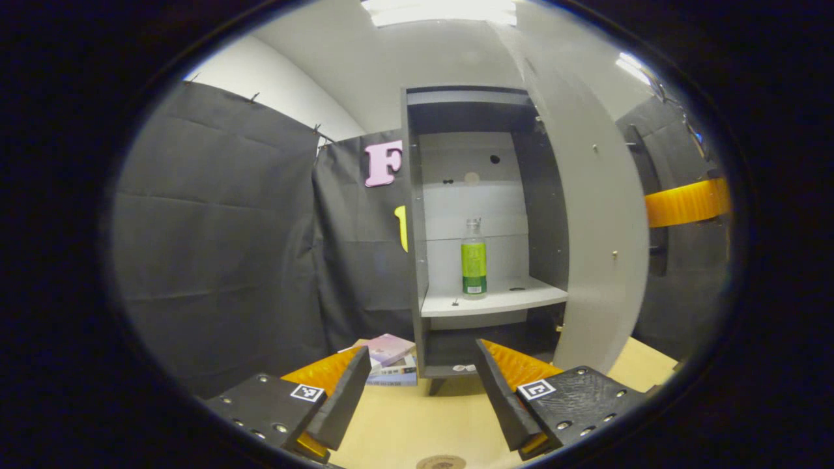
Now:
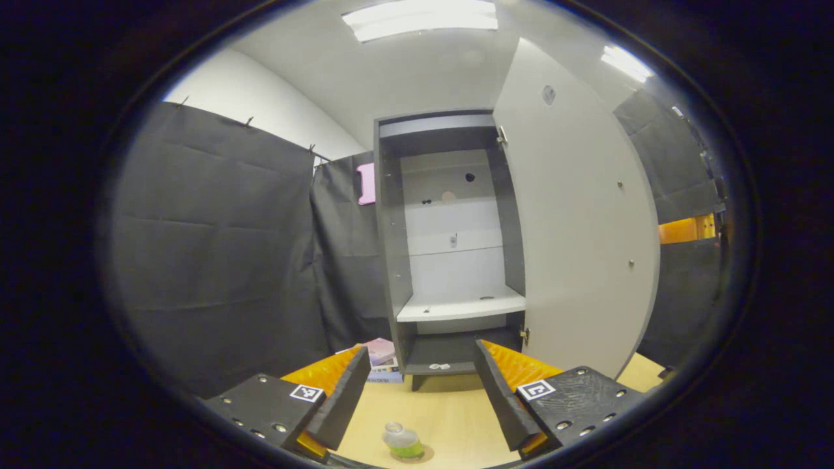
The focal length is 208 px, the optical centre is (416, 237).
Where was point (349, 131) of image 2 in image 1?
[353, 116]
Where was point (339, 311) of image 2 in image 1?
[339, 302]
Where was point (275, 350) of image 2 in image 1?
[268, 345]
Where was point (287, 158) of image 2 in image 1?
[291, 136]
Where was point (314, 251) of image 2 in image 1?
[314, 235]
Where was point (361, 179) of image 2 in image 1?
[369, 160]
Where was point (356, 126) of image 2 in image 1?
[361, 110]
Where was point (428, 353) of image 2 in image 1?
[447, 351]
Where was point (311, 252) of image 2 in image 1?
[311, 236]
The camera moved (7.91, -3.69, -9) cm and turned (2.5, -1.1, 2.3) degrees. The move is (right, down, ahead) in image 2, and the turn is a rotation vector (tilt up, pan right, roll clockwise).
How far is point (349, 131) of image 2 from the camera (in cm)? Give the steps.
Match in image 1: (353, 116)
Lens distortion: too large to triangulate
Depth ≈ 253.2 cm
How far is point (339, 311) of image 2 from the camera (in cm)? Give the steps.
Match in image 1: (339, 302)
Lens distortion: too large to triangulate
Depth ≈ 108.4 cm
